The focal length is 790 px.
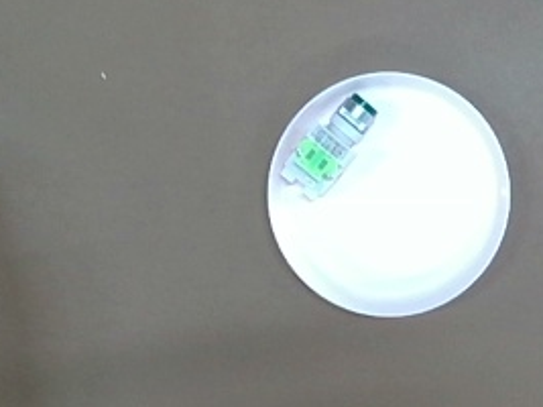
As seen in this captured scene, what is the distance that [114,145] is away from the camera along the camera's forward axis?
65.7cm

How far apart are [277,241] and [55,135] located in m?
0.192

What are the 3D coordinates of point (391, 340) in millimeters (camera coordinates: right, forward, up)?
(95, 616, -109)

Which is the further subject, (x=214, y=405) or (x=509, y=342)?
(x=214, y=405)

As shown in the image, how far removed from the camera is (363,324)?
0.620 meters

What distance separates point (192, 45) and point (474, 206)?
25.0 centimetres

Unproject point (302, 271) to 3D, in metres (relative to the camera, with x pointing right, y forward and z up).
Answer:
(0.024, 0.613, -0.053)

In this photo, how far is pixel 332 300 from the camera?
60.9cm

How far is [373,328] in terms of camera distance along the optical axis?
61.8 cm

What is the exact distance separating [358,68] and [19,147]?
0.902 feet

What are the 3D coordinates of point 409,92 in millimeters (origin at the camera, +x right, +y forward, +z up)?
(106, 605, 84)

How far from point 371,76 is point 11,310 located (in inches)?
13.61

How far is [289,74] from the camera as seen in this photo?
0.629 m

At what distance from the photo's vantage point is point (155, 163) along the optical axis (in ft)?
2.135

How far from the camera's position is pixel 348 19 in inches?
24.37

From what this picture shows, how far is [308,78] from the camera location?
626mm

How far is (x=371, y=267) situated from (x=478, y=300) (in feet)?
0.292

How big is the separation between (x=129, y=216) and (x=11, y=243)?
0.099 meters

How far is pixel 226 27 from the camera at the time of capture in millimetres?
638

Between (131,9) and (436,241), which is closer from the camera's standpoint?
(436,241)
